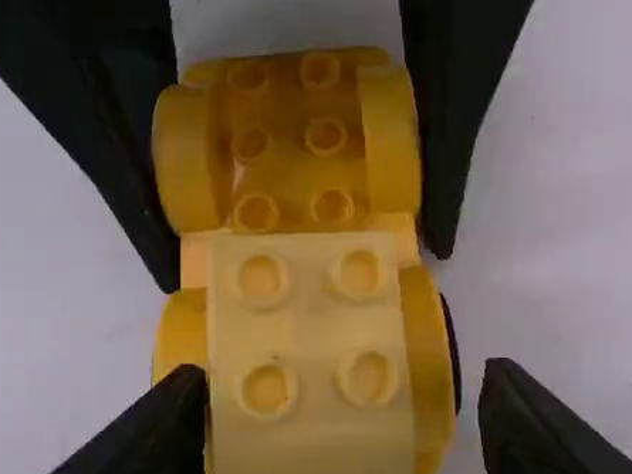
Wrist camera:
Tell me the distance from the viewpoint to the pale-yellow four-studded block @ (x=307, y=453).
Depth: 3.4in.
